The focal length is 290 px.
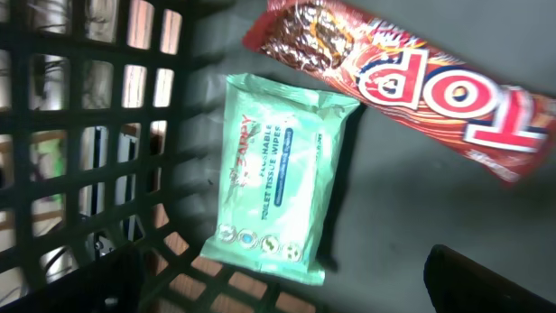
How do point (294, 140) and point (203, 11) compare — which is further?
point (203, 11)

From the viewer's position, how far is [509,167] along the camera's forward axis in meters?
0.146

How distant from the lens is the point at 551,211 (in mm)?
156

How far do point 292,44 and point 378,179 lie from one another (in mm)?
97

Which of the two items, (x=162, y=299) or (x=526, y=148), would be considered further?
(x=162, y=299)

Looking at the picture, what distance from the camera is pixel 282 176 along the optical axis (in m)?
0.179

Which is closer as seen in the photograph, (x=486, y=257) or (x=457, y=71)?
(x=457, y=71)

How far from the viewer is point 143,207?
20.9cm

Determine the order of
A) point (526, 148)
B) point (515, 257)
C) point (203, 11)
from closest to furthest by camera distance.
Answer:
point (526, 148), point (515, 257), point (203, 11)

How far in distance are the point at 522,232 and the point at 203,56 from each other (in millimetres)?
224

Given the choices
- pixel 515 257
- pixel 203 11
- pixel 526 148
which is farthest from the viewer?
pixel 203 11

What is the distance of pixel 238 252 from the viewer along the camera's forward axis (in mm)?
196

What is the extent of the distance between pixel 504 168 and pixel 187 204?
0.206 meters

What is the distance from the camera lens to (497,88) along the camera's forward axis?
14.1 cm

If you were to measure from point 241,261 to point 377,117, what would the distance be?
128mm

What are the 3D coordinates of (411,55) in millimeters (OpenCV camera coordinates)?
(68, -52, 149)

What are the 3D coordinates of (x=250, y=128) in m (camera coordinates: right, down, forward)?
(-0.017, -0.017, 0.181)

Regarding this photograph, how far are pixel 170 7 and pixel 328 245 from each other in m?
0.188

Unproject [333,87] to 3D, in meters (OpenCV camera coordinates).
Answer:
(0.033, -0.041, 0.175)

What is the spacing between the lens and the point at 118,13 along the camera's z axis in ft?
0.518

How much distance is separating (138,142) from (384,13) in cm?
17.1

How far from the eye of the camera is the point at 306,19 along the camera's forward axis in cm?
16.4

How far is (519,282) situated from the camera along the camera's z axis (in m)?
0.166
